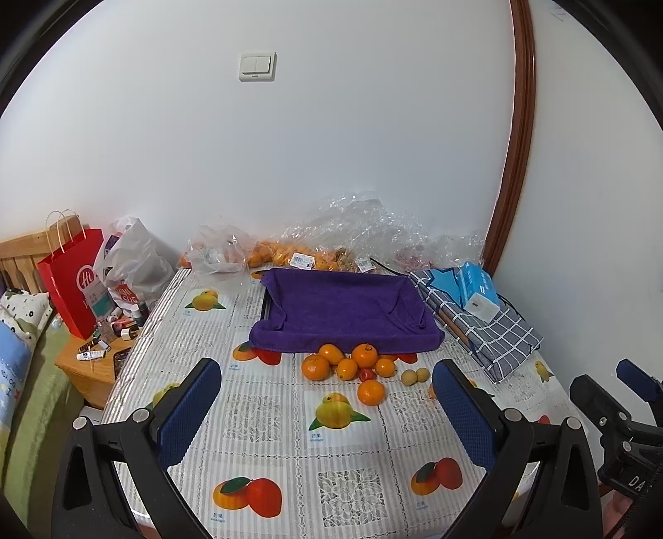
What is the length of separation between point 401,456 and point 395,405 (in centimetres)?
8.7

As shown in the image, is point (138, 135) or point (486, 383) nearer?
point (486, 383)

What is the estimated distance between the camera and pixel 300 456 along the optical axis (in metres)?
0.270

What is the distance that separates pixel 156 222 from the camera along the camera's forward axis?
624 millimetres

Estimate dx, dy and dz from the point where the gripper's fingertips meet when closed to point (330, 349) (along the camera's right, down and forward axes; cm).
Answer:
(0.4, 6.5, 26.8)

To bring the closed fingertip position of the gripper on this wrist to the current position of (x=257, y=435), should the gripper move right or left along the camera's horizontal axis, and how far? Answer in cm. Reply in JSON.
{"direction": "left", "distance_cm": 9.2}

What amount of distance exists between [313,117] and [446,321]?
1.893 ft

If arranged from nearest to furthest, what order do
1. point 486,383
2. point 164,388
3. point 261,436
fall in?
point 261,436
point 164,388
point 486,383

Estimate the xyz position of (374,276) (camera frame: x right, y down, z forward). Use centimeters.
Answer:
(11.0, -2.5, 59.3)

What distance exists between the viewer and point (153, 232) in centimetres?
63.8

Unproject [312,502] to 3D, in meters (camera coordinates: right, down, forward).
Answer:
(-0.017, 0.250, 0.218)

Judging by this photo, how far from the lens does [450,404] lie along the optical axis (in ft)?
0.292

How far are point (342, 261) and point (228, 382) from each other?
1.349 feet

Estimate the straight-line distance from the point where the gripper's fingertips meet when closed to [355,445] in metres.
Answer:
0.238

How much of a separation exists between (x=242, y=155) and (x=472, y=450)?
69.5 centimetres

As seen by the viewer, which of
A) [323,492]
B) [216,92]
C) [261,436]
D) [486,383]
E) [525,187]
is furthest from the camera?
[525,187]

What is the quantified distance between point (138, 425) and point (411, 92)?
0.778 m

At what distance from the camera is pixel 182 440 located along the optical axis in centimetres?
6.6

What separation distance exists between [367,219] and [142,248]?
0.613 meters

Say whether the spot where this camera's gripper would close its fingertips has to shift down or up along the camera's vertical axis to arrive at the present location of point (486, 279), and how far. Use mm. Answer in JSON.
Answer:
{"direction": "up", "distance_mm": 55}

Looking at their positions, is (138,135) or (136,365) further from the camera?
(138,135)

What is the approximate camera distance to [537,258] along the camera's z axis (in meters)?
0.572

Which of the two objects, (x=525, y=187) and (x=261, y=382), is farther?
(x=525, y=187)

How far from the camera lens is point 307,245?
0.664 meters

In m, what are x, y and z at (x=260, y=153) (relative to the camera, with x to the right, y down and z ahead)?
(-0.173, -0.342, 0.572)

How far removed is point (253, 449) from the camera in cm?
26.7

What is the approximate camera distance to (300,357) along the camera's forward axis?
413mm
